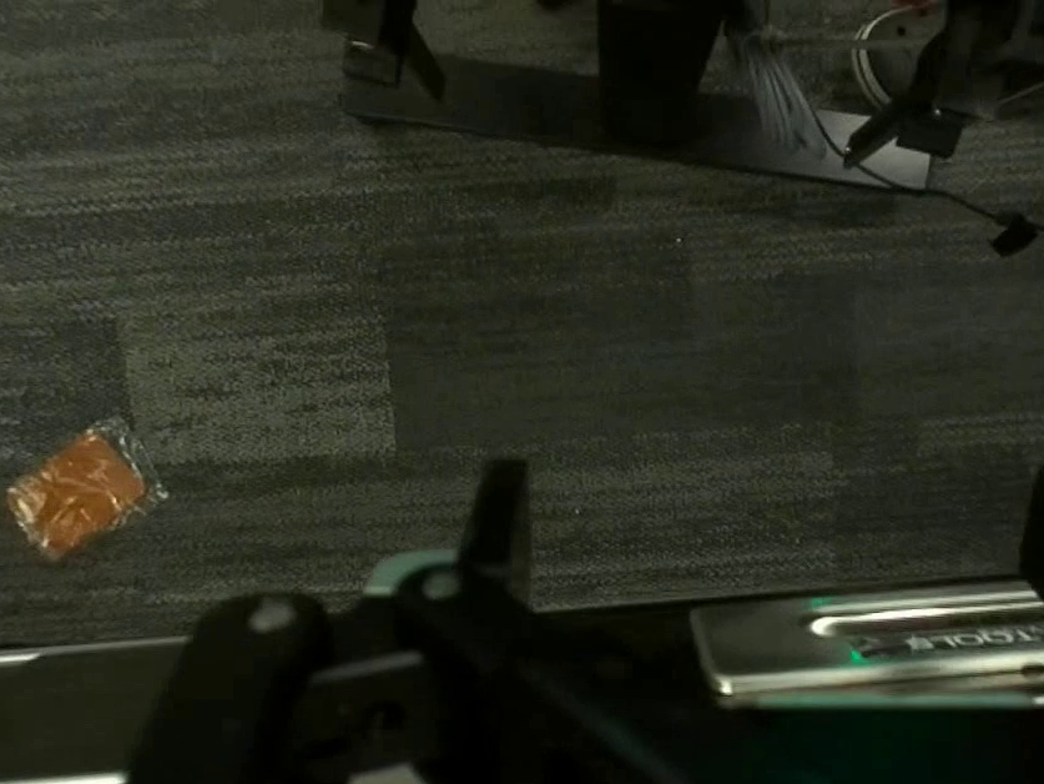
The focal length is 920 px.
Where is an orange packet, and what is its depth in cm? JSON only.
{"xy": [79, 491], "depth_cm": 117.9}
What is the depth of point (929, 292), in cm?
114.3
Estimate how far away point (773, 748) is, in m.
0.078
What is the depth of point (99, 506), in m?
1.179
